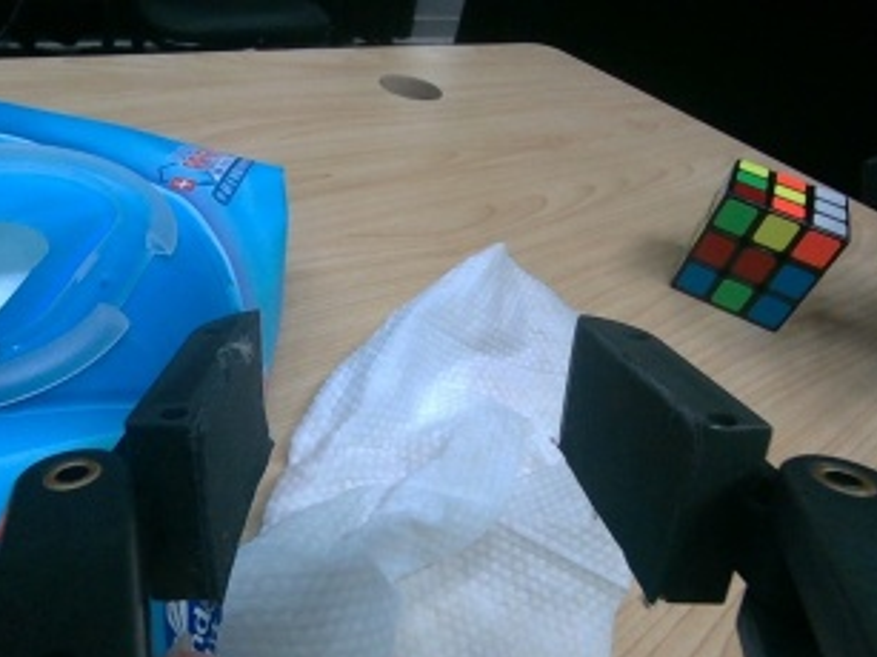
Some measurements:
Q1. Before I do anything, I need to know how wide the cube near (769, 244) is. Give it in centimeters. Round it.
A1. I'd say 6 centimeters.

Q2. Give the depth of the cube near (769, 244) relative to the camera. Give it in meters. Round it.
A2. Estimated at 0.29 meters.

